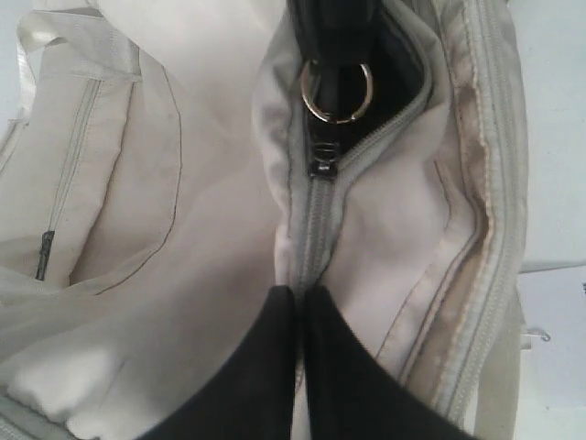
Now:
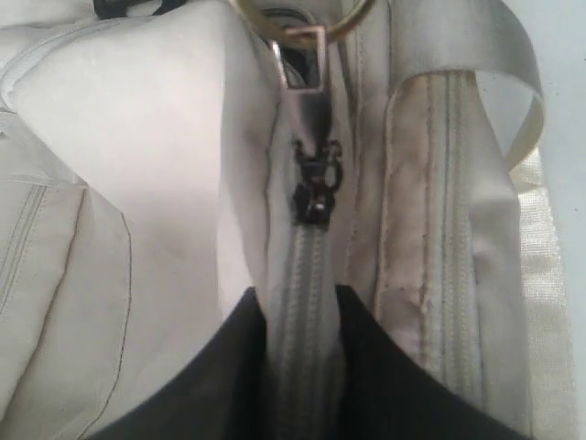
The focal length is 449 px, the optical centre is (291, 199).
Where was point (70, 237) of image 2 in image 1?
[123, 121]
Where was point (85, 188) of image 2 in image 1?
[135, 80]
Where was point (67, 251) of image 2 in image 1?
[122, 132]
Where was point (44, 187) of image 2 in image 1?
[98, 81]
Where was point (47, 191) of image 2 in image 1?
[101, 84]
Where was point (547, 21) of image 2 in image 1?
out of view
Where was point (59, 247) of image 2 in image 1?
[115, 129]
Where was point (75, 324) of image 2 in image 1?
[133, 187]
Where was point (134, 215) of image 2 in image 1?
[184, 81]
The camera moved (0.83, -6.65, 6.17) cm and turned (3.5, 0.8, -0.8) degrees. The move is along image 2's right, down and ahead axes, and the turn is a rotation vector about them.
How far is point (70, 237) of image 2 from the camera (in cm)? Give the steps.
Match in image 1: (123, 121)
Lens distortion: small
Corrected for the turn = (123, 121) rotated by (-3.5, -0.8, 0.8) degrees = (118, 146)
Shift in y = 146 − 237 = -91 px
Pixels from centre = 146 − 199 = -53 px
Depth = (focal length × move down − pixels from centre × move ahead) ÷ shift = (449 × (-6.65) − (-53) × 6.17) ÷ (-91) = (-2985.85 − (-327.01)) ÷ (-91) = -2658.84 ÷ (-91) = 29.2 cm
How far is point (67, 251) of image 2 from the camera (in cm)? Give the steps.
Match in image 1: (122, 132)
Lens distortion: small
Corrected for the turn = (122, 132) rotated by (-3.5, -0.8, 0.8) degrees = (117, 157)
Shift in y = 157 − 251 = -94 px
Pixels from centre = 157 − 199 = -42 px
Depth = (focal length × move down − pixels from centre × move ahead) ÷ shift = (449 × (-6.65) − (-42) × 6.17) ÷ (-94) = (-2985.85 − (-259.14)) ÷ (-94) = -2726.71 ÷ (-94) = 29.0 cm
